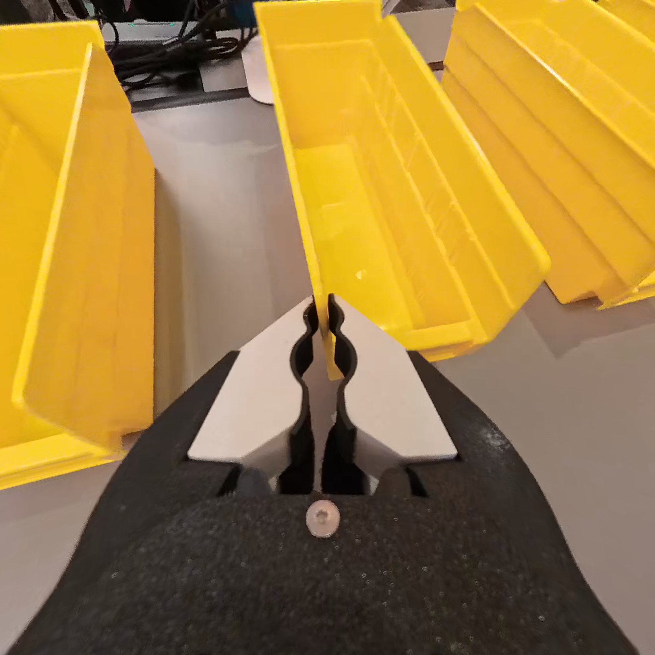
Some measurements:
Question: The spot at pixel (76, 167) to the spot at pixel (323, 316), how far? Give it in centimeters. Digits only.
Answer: 15.0

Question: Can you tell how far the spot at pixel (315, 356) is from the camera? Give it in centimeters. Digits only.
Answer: 20.8

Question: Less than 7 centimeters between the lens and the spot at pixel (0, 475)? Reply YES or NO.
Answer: NO

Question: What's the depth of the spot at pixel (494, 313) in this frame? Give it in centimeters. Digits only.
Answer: 15.1

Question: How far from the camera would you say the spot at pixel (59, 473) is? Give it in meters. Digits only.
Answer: 0.144

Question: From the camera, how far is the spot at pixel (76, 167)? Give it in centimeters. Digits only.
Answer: 14.2

